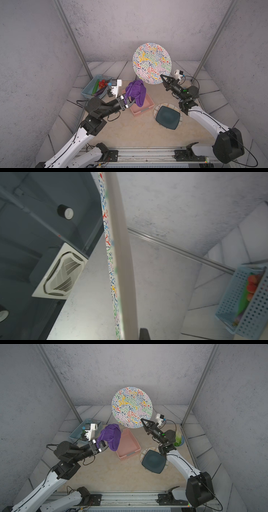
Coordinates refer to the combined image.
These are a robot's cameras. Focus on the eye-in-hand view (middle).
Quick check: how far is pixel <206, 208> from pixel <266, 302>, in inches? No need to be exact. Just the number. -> 15
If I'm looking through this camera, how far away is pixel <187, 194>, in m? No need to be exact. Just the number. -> 0.46
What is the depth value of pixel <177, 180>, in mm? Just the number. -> 440
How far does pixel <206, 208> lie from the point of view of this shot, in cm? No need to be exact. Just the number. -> 47
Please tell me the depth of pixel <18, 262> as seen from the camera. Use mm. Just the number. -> 1638
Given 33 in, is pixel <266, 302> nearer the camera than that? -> yes
